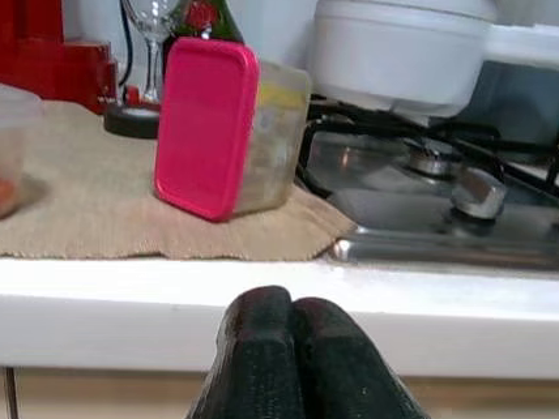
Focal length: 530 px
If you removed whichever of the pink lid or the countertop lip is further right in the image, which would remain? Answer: The pink lid
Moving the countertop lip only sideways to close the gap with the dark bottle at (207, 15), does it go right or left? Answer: Left
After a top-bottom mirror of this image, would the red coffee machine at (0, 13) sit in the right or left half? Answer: Left
